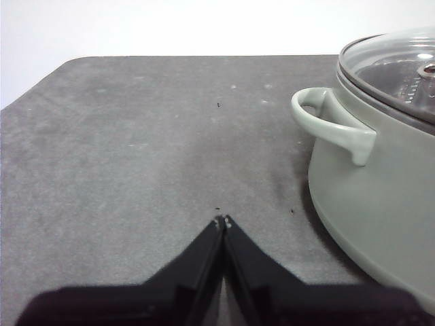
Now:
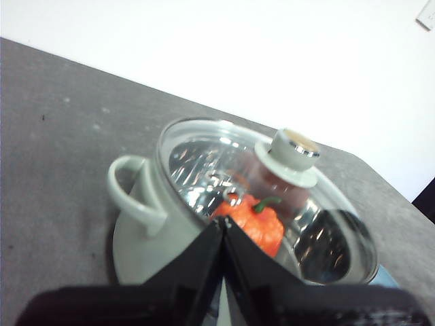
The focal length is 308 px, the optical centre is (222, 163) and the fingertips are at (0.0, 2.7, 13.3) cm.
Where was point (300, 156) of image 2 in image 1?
out of view
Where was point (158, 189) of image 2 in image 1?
[354, 108]
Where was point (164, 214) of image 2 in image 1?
[372, 132]
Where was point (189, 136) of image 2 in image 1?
[377, 58]
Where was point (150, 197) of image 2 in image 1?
[347, 119]
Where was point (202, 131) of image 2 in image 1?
[393, 51]
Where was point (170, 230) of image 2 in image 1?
[386, 149]
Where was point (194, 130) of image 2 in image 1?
[381, 51]
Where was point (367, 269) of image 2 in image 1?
out of view
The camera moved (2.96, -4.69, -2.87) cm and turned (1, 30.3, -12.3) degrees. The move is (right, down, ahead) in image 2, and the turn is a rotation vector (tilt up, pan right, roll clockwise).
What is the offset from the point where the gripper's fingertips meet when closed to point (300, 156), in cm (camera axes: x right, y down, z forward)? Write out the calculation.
In image 1: out of view, so can't triangulate
Depth ≈ 27.5 cm
Right of the camera = (x - centre x) × depth / focal length = (300 - 222) × 27.5 / 308 = 7.0 cm
Down from the camera = (y - centre y) × depth / focal length = (156 - 163) × 27.5 / 308 = -0.6 cm
Offset = (right, down, depth) - fingertips = (7.0, -0.6, 27.5) - (0.0, 2.7, 13.3) = (7.0, -3.3, 14.2) cm
If I closed now, would that point be between the fingertips? no
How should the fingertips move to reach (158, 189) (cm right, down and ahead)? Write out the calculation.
In image 1: (354, 108)
Lens distortion: small
With the camera's turn undone = (354, 108) rotated by (-1, -30.3, 12.3) degrees = (192, 128)
Shift in y = 128 - 189 = -61 px
Pixels from centre = 128 - 163 = -35 px
Depth = (focal length × move down - pixels from centre × move ahead) / shift = (308 × (-4.69) - (-35) × (-2.87)) / (-61) = (-1444.52 - 100.45) / (-61) = -1544.97 / (-61) = 25.3 cm
Right of the camera = (x - centre x) × depth / focal length = (158 - 222) × 25.3 / 308 = -5.3 cm
Down from the camera = (y - centre y) × depth / focal length = (189 - 163) × 25.3 / 308 = 2.1 cm
Offset = (right, down, depth) - fingertips = (-5.3, 2.1, 25.3) - (0.0, 2.7, 13.3) = (-5.3, -0.6, 12.0) cm
If I closed now, would that point be between the fingertips? no
